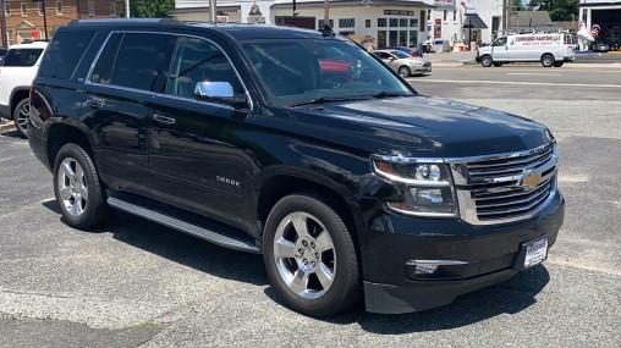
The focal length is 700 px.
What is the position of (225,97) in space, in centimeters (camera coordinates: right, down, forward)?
(-60, -54, 493)

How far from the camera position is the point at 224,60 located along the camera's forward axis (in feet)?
17.3

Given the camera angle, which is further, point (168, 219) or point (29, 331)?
point (168, 219)

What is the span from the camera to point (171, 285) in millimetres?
5259

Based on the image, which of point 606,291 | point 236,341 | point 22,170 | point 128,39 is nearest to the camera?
point 236,341

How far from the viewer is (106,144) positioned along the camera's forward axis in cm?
618

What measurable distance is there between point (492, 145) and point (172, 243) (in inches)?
127

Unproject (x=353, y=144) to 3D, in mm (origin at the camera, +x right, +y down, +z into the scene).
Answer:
(263, -178, 4239)

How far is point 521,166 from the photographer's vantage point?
4.39m

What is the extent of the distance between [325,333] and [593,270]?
2.44 m

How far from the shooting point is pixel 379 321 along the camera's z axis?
14.9ft

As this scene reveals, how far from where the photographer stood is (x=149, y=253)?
238 inches

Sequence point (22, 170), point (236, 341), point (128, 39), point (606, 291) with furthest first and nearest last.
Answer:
point (22, 170) > point (128, 39) > point (606, 291) > point (236, 341)

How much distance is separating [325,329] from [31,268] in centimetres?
267

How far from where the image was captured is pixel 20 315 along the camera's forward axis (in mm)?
4693

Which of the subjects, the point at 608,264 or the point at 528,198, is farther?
the point at 608,264

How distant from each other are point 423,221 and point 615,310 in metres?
1.68

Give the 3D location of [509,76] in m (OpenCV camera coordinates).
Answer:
(8.76, -4.31, 30.84)

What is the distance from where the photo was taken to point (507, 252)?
14.0ft

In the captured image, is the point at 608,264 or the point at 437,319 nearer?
the point at 437,319

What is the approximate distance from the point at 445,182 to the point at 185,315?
6.39ft

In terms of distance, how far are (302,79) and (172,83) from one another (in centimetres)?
111

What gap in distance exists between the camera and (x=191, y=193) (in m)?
5.38
